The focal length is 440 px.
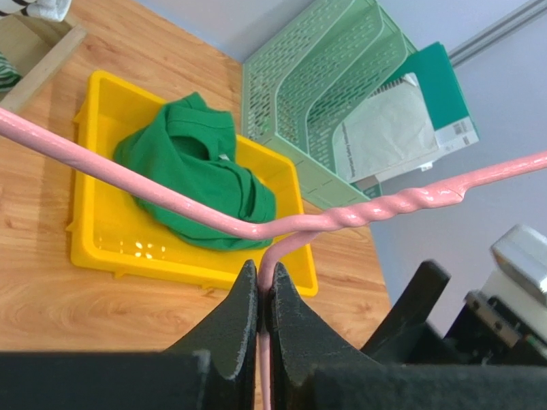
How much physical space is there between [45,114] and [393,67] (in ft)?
1.99

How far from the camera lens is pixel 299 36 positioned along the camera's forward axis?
2.679ft

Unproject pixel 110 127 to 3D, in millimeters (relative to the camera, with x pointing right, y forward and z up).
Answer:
(-218, 591, 103)

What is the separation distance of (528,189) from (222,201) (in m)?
0.62

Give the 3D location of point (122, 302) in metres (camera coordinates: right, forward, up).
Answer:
(-0.172, 0.499, -0.111)

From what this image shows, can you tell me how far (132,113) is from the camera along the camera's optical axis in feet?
1.96

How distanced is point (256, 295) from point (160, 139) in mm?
466

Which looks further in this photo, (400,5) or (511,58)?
(511,58)

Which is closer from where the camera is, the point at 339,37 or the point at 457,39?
the point at 339,37

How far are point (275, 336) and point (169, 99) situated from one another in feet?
2.21

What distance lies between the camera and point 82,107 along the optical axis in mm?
535

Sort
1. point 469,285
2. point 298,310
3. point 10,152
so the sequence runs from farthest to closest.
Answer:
point 469,285 > point 10,152 > point 298,310

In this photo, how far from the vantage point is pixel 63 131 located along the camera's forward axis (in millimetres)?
538

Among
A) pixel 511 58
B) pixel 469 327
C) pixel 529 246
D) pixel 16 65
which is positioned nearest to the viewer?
pixel 529 246

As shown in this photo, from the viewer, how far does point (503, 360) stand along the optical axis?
287 mm

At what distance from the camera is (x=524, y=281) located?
0.845ft

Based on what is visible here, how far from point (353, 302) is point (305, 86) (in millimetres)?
421

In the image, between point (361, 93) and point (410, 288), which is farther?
point (361, 93)

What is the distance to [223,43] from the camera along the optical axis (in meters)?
0.87

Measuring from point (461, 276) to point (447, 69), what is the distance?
0.41 metres

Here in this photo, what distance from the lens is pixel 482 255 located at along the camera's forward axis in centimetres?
88.3

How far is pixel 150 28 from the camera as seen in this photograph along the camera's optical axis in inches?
29.40

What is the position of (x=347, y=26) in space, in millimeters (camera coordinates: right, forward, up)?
(135, 816, 325)
